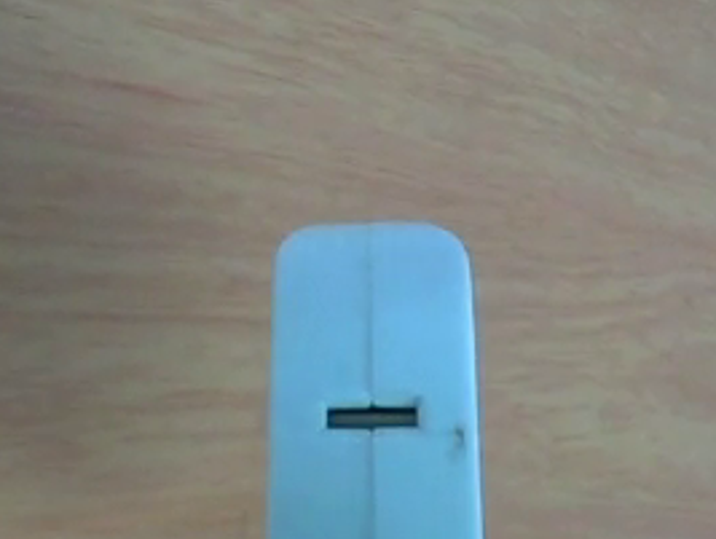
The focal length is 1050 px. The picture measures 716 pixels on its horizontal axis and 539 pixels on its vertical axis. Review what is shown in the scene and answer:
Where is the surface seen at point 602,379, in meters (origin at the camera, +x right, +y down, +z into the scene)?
(0.055, 0.025, 0.235)

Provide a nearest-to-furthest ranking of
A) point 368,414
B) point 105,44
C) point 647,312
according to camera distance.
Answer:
point 368,414
point 105,44
point 647,312

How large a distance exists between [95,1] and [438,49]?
77mm

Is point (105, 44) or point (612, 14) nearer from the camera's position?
point (105, 44)

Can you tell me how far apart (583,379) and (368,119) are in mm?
75

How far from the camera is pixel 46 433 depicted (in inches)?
6.17

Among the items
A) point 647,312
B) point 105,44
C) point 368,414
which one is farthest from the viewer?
point 647,312

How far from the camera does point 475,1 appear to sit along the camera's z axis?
238mm

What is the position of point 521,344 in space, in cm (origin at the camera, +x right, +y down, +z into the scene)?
(3.5, 1.6, 22.2)

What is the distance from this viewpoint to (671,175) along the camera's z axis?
0.269 meters

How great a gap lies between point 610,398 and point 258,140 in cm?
10.1

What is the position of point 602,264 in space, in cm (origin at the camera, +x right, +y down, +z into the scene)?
(5.7, -0.1, 24.4)

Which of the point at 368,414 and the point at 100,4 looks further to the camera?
the point at 100,4

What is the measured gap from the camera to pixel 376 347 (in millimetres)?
83

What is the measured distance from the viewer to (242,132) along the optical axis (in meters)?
0.191

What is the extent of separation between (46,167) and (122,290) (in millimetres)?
22

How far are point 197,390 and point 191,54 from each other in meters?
0.060

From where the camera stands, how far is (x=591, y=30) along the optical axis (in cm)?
26.1

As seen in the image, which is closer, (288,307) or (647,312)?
(288,307)

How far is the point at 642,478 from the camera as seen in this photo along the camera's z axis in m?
0.236

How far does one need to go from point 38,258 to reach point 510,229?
0.345ft

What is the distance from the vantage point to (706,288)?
0.267m

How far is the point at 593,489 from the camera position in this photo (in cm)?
22.5
